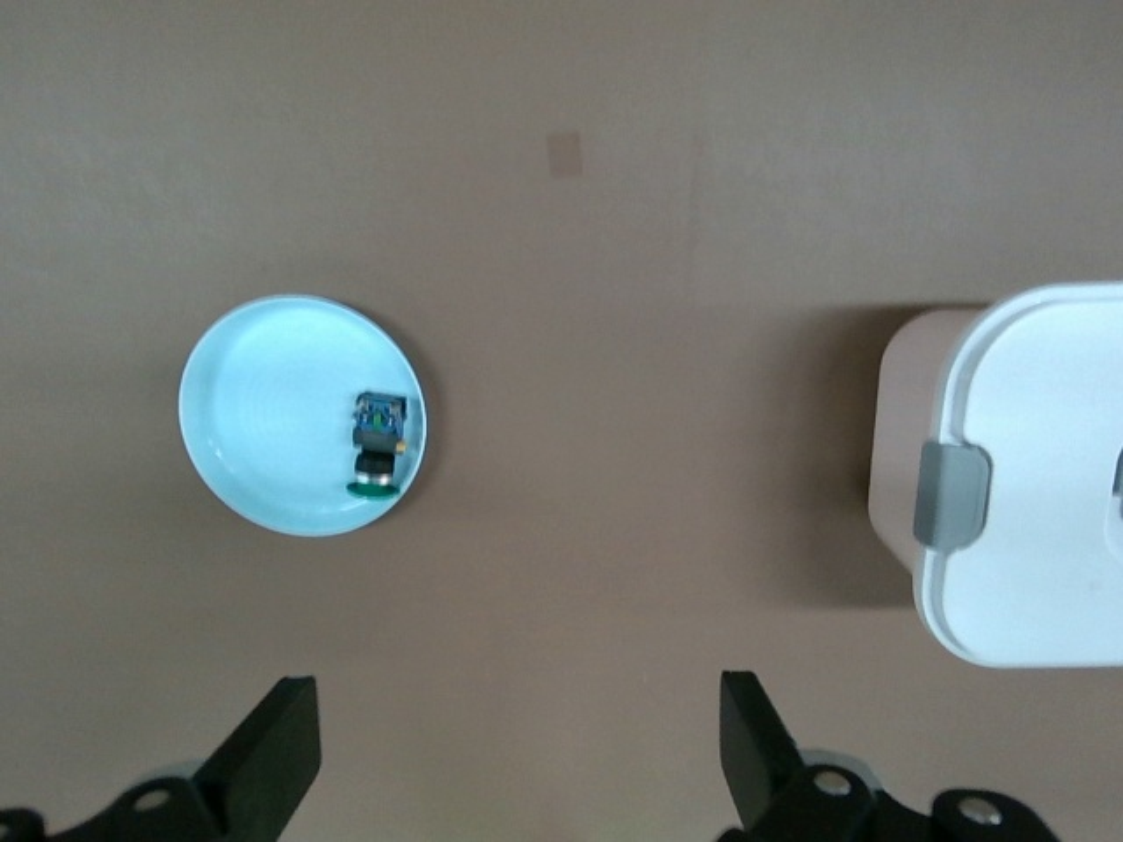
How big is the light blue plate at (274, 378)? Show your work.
Physical size ≈ 18.4 cm
Edge pixels: (179, 416), (425, 416)
Apparent size = 425 − 179 = 246 px
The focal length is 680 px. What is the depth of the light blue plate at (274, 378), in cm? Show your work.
Distance = focal length × physical size ÷ apparent size = 680 × 18.4 ÷ 246 = 50.9 cm
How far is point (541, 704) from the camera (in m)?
0.595
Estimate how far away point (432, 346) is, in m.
0.520
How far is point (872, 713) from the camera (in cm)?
60.5
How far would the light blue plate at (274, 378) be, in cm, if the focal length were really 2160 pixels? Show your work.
Distance = focal length × physical size ÷ apparent size = 2160 × 18.4 ÷ 246 = 161.6 cm
